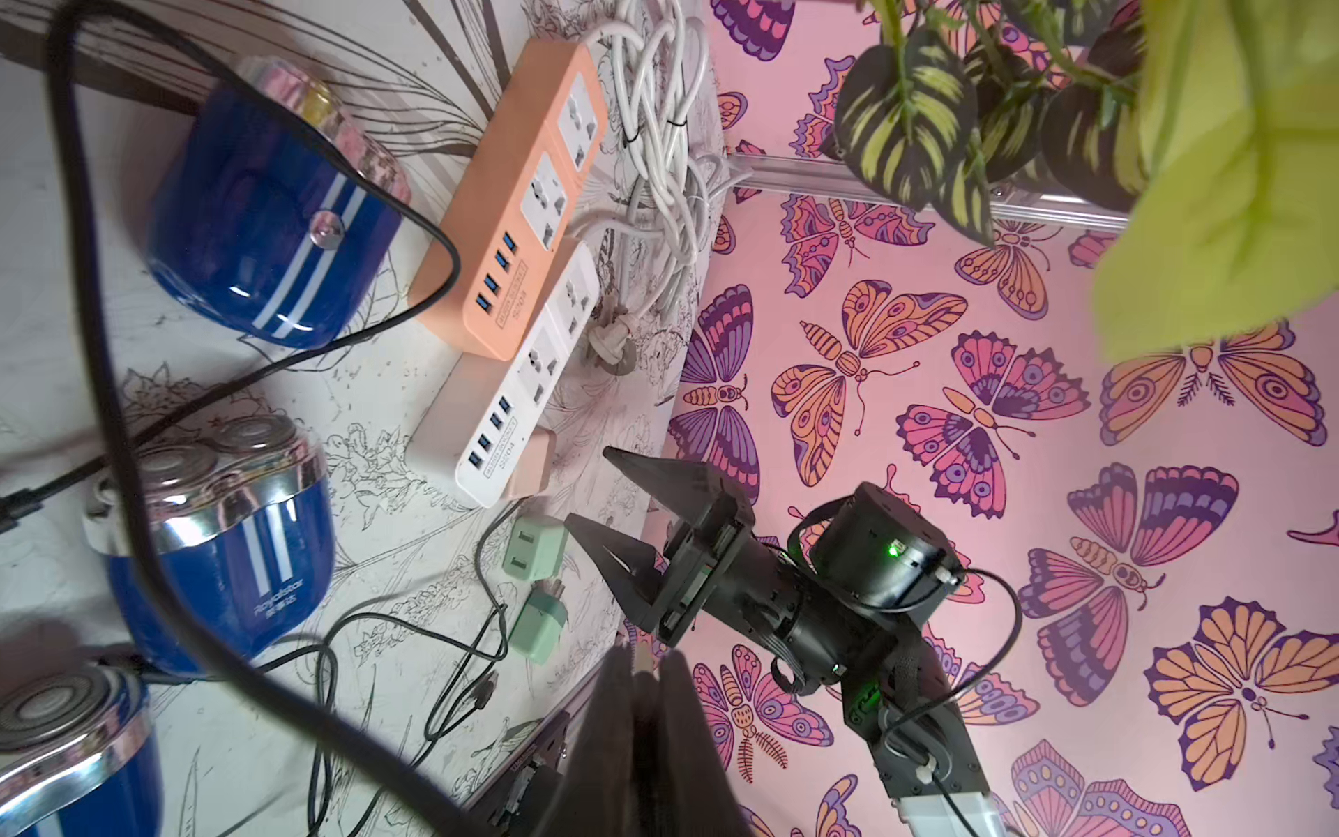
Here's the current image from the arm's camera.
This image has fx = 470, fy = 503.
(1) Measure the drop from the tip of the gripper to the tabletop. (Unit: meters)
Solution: ~0.158 meters.
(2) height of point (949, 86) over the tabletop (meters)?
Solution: ~0.203 meters.
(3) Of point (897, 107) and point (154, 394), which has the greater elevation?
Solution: Point (897, 107).
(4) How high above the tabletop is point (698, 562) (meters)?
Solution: ~0.139 meters.
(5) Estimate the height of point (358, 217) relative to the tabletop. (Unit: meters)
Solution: ~0.033 meters.
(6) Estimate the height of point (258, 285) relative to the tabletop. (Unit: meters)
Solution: ~0.031 meters.
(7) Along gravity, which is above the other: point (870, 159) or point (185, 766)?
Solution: Point (870, 159).
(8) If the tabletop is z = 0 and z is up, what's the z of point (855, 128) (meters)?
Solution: ~0.172 meters.
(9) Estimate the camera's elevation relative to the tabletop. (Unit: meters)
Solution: ~0.174 meters.
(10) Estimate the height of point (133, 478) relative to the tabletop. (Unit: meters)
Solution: ~0.020 meters.
